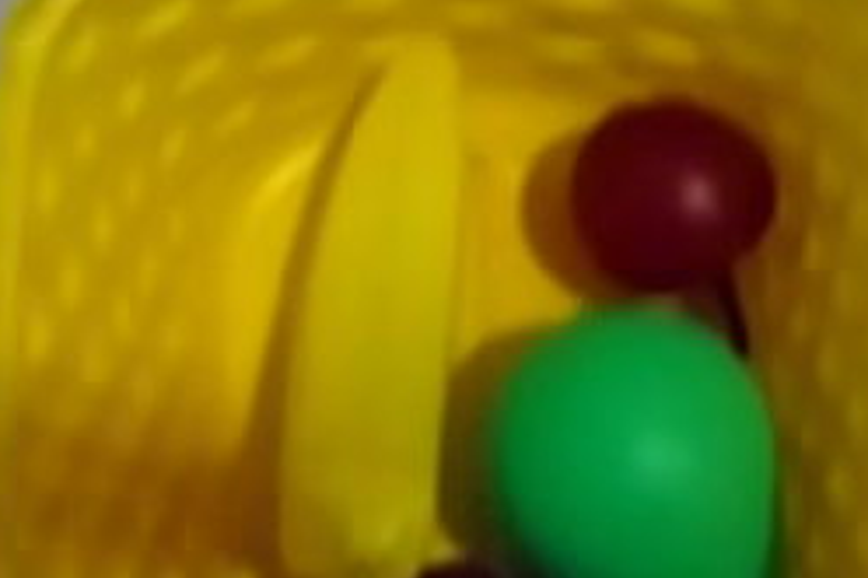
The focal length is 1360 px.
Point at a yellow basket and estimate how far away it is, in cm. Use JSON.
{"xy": [103, 246], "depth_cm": 26.5}
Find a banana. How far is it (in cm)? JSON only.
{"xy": [376, 317], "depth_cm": 30.4}
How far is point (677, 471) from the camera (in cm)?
27.9
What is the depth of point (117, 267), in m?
0.272
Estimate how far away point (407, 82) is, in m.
0.313
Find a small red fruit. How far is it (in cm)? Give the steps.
Location: (670, 190)
Opposite edges: (572, 197), (771, 197)
Size in the image = 771 - 572 = 199 px
Actual size ≈ 4.7 cm
Distance = focal length × actual size / size in the image = 1360 × 4.7 / 199 = 32.1 cm
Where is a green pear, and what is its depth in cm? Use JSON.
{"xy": [635, 460], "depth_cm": 27.8}
